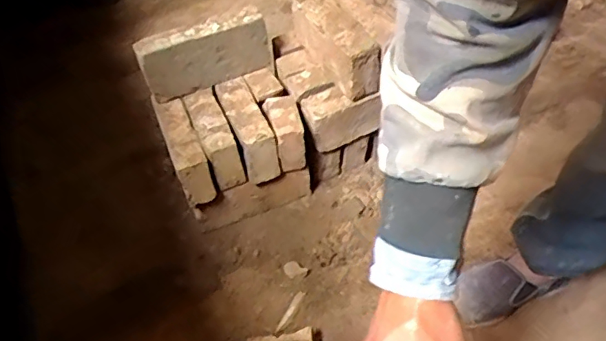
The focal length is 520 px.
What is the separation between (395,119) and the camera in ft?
1.239

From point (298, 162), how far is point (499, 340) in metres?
0.477

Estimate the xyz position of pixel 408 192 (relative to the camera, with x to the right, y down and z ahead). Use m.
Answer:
(0.079, 0.017, 0.389)

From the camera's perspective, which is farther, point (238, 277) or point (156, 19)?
point (156, 19)

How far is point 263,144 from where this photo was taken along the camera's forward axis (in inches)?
36.79

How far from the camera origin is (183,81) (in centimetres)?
102.7

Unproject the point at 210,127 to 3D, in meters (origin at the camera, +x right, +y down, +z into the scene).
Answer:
(-0.173, -0.081, 0.975)

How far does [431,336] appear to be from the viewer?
0.380 meters

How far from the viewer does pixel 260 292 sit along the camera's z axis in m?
0.999

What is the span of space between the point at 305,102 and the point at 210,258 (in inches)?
14.29

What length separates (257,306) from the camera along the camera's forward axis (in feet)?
3.198

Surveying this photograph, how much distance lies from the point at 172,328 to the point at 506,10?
2.620ft

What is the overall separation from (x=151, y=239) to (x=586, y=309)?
84.1cm

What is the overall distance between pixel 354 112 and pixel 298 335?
0.428 metres

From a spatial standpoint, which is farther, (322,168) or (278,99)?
(322,168)

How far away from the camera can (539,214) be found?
0.878 m

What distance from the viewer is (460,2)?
0.329 meters

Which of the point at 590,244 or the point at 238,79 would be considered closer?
the point at 590,244

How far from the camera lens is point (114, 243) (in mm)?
1031

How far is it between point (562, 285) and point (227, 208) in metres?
0.640

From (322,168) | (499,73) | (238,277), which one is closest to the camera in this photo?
(499,73)

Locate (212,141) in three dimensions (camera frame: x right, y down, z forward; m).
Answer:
(-0.167, -0.054, 0.955)

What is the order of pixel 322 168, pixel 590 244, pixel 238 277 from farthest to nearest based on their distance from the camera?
pixel 322 168, pixel 238 277, pixel 590 244
